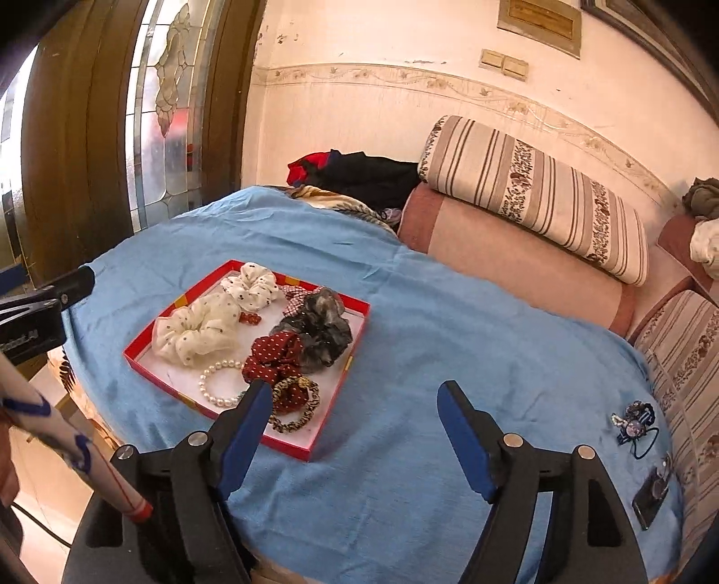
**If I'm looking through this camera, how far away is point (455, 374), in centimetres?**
38.5 cm

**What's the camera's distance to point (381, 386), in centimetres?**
34.9 cm

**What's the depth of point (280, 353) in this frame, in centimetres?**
29.5 cm

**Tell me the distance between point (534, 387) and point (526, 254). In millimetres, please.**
398 mm

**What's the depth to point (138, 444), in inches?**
8.3 in

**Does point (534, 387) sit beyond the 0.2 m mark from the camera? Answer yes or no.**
Yes

